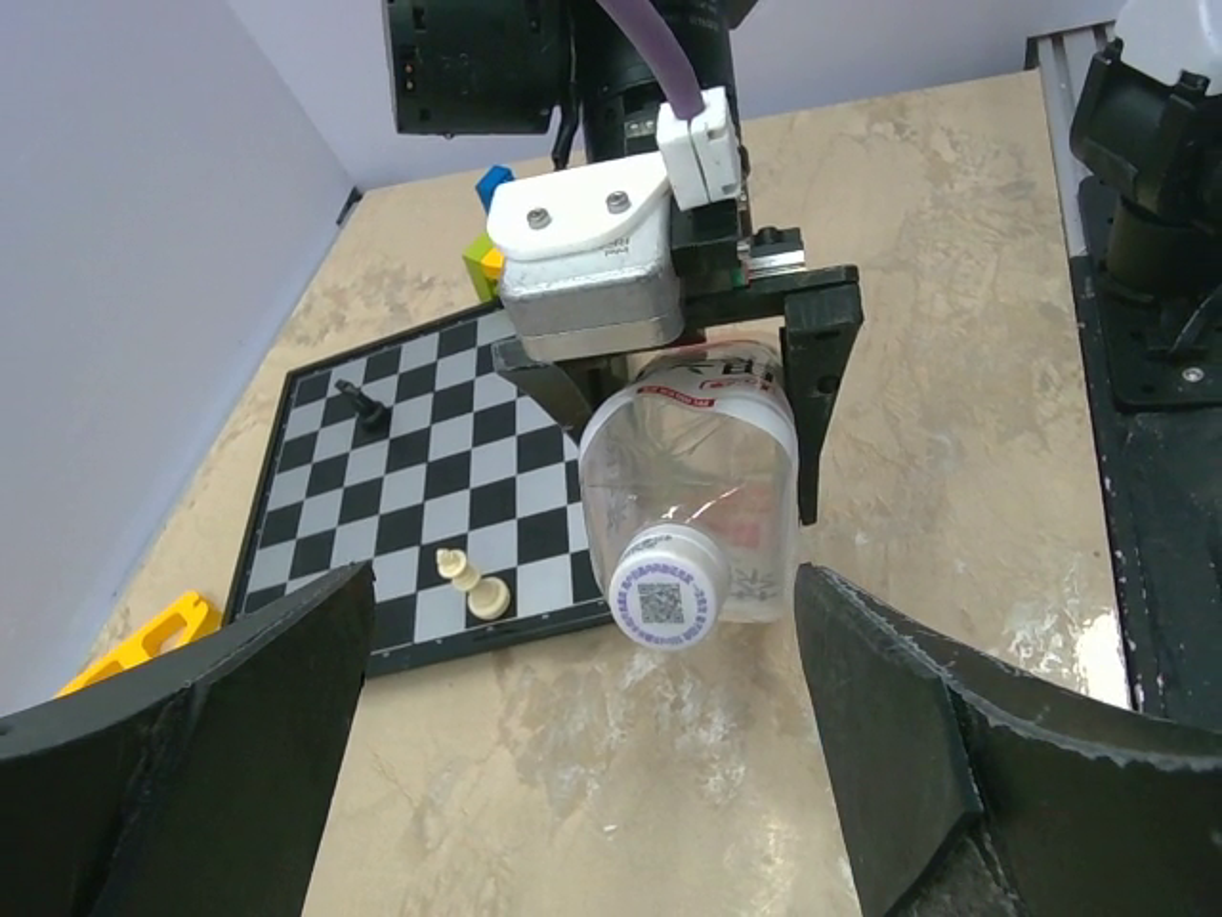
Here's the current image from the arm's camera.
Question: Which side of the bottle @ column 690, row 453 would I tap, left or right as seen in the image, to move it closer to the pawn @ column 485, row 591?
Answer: right

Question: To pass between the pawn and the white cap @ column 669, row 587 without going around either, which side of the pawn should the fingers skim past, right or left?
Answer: right

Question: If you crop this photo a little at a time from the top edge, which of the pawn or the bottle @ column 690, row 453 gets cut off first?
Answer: the bottle

